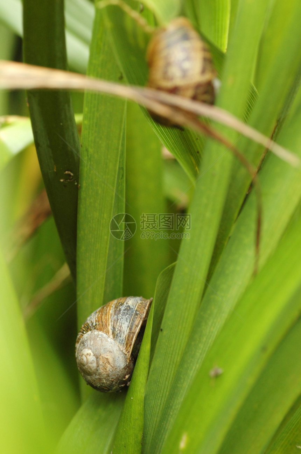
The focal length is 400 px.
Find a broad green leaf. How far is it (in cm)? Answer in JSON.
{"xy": [97, 178], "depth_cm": 16.2}
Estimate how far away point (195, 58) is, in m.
0.113
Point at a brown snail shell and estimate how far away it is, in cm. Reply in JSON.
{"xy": [180, 63], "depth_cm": 11.4}
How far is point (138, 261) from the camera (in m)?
0.230
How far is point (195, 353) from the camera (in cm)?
13.5
